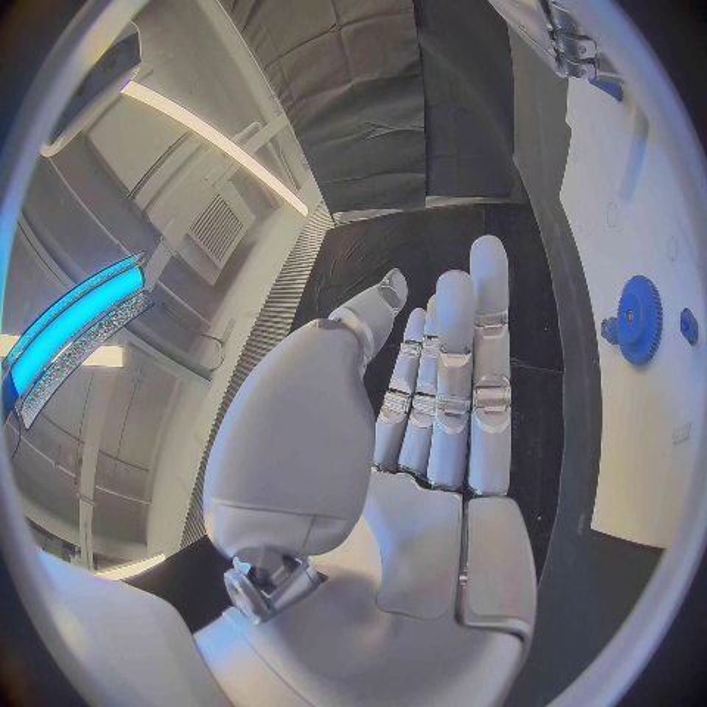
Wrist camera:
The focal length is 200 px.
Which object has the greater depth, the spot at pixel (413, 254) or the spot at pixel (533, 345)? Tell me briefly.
The more distant is the spot at pixel (413, 254).
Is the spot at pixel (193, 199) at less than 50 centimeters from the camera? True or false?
false
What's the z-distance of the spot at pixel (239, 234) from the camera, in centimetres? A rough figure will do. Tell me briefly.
About 162 centimeters from the camera.
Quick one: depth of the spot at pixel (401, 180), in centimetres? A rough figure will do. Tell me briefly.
It's roughly 97 centimeters from the lens.
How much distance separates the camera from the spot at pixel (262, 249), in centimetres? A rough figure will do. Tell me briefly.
The spot at pixel (262, 249) sits about 168 centimeters away.
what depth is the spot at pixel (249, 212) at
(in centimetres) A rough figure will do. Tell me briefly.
The spot at pixel (249, 212) sits about 166 centimeters away.
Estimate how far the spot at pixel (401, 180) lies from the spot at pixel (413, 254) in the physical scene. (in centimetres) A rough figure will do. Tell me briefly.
Looks like 39 centimeters.
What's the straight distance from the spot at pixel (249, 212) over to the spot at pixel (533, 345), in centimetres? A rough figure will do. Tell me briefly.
235 centimeters or so.
